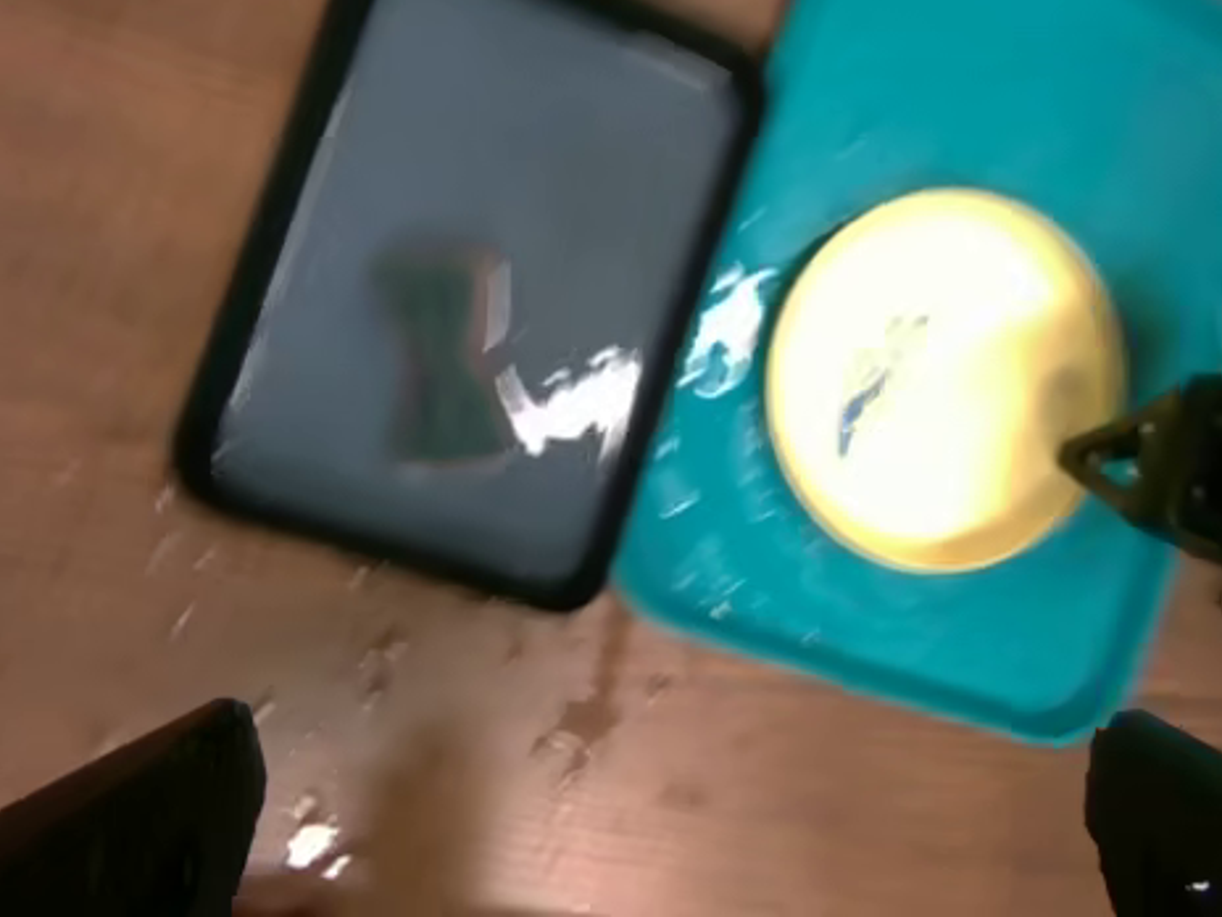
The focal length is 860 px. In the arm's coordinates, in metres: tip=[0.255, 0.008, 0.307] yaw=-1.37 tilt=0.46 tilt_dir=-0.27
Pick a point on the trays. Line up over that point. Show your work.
Trays: pixel (543, 536)
Spot straight below the gripper: (530, 483)
Gap right in the picture ≈ 0.006 m
Gap up in the picture ≈ -0.025 m
Picture right, in the arm's axes = (cos(yaw), sin(yaw)) = (cos(-1.37), sin(-1.37)) = (0.199, -0.980)
Picture up, in the arm's axes = (-sin(yaw), cos(yaw)) = (0.980, 0.199)
Move = gap right · picture right + gap up · picture up = 0.006 · (0.199, -0.980) + (-0.025) · (0.980, 0.199) = (-0.023, -0.011) m
Goal = tip + move = (0.255, 0.008) + (-0.023, -0.011) = (0.232, -0.003) m
Length of the move = √((-0.023)² + (-0.011)²) = 0.025 m
Lined up before moving (within 0.02 m)? 0.025 ≥ 0.02, so no
